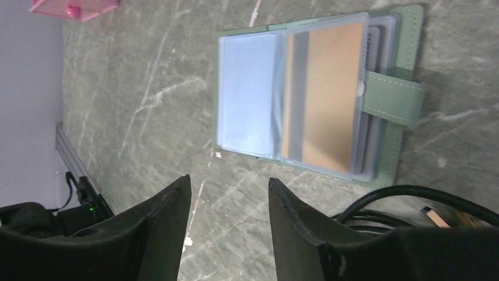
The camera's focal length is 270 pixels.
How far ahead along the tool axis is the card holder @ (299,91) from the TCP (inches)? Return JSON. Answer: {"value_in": 2.5}
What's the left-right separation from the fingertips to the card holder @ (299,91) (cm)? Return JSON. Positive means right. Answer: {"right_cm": 4.5}
